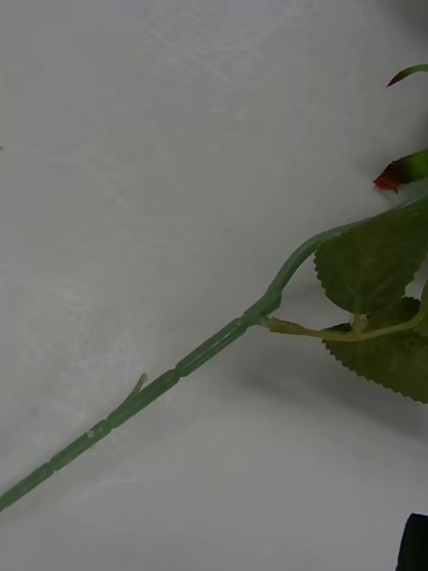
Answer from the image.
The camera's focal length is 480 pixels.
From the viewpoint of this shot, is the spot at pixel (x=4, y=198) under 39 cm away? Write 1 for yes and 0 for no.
1
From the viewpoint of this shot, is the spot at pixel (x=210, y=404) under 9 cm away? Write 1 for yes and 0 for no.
0
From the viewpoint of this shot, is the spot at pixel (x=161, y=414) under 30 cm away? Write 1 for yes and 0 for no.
1
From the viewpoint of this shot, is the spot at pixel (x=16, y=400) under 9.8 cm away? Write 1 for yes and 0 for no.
0
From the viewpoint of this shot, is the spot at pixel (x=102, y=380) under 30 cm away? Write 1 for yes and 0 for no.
1
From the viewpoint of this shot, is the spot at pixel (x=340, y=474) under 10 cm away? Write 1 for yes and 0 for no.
0
